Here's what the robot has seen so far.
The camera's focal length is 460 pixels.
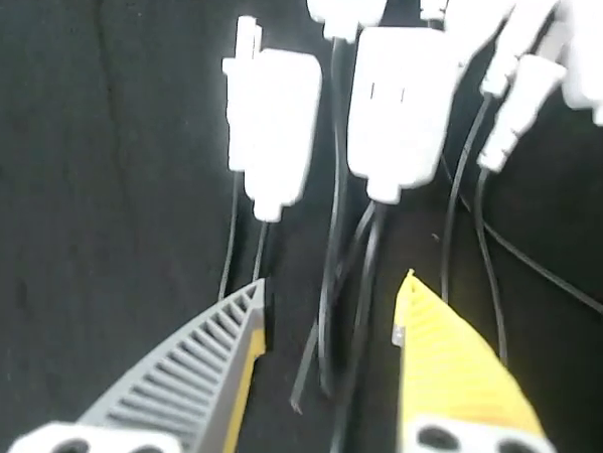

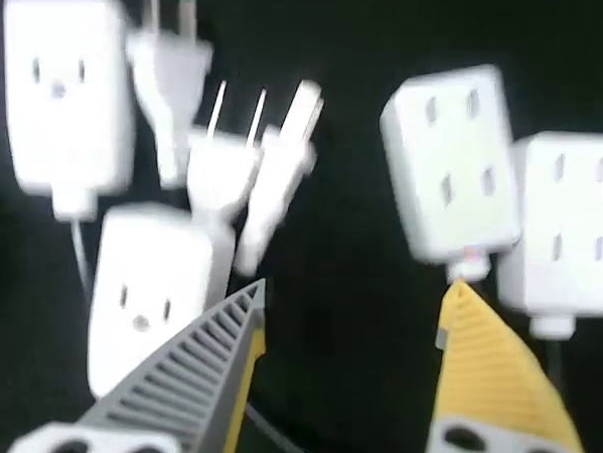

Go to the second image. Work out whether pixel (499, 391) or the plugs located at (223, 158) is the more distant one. The plugs located at (223, 158), by depth.
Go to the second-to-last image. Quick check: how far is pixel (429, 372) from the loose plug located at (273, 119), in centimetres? That's roughly 10.0 cm.
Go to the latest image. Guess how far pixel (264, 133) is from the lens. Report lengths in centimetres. I'd estimate 14.3 cm.
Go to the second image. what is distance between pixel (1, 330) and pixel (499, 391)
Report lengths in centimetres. Roughly 13.6 cm.
